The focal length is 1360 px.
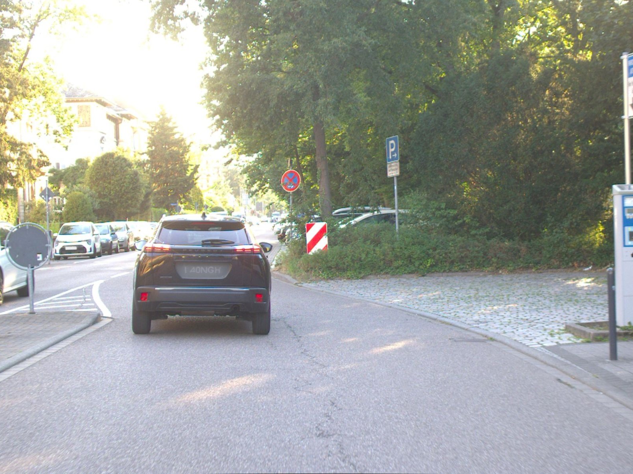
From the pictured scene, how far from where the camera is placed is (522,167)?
31.9 m

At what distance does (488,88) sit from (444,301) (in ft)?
30.5

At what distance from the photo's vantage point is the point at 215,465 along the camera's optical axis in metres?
8.34

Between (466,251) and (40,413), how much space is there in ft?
73.7

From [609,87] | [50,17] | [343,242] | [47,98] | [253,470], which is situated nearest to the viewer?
[253,470]

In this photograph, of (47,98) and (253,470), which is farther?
(47,98)

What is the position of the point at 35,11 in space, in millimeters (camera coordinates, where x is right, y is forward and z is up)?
(-13118, 63148, 10469)

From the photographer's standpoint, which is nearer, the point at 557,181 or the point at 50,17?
the point at 557,181

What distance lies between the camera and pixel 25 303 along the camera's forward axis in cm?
2355

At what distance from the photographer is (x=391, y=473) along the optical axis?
8.13m

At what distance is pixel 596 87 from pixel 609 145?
1772mm

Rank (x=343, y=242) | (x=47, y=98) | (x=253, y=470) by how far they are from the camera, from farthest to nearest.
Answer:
1. (x=47, y=98)
2. (x=343, y=242)
3. (x=253, y=470)

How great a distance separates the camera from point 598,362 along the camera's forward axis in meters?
14.0

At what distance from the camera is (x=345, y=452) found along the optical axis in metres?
8.83

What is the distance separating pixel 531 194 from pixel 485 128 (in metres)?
1.90

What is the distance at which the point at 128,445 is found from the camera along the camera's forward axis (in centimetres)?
896

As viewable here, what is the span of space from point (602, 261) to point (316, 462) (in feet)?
79.7

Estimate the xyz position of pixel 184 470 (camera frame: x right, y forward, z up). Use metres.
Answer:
(-0.79, 8.14, -1.39)

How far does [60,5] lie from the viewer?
2885 inches

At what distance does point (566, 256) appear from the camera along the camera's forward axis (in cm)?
3188

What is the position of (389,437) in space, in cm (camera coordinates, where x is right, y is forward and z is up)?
(51, 942, -138)

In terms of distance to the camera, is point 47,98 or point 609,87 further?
point 47,98

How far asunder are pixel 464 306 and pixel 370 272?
363 inches
